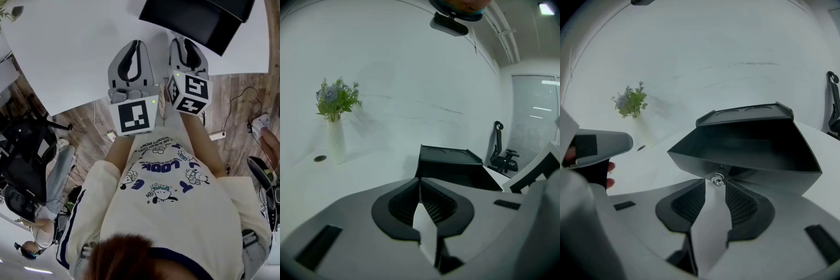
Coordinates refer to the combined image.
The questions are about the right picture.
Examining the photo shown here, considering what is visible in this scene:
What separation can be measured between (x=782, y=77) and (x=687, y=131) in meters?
0.781

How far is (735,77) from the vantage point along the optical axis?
38.5 cm

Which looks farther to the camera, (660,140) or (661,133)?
(661,133)

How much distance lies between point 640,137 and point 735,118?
0.446 m

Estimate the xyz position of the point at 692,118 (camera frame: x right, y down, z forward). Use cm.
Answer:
(-5.1, -13.3, 50.6)

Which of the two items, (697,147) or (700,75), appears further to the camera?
(700,75)

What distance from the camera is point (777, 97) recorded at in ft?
1.314

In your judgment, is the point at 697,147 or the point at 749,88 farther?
the point at 749,88

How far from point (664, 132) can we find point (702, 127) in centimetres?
41.1

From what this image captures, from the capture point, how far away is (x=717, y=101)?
0.456 meters

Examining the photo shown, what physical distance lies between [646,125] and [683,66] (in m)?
0.376

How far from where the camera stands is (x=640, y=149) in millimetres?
469

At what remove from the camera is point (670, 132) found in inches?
21.13

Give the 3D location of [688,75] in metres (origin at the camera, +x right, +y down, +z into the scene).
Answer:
(-0.078, -0.356, 0.399)

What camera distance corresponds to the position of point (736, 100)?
0.446 meters

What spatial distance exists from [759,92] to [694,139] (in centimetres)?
53.7

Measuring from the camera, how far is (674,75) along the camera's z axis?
0.400 metres

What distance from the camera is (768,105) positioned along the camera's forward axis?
19.6cm

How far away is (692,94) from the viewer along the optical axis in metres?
0.444

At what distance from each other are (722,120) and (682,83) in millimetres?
380

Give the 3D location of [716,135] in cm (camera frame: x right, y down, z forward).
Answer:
(4.4, -1.3, 22.5)
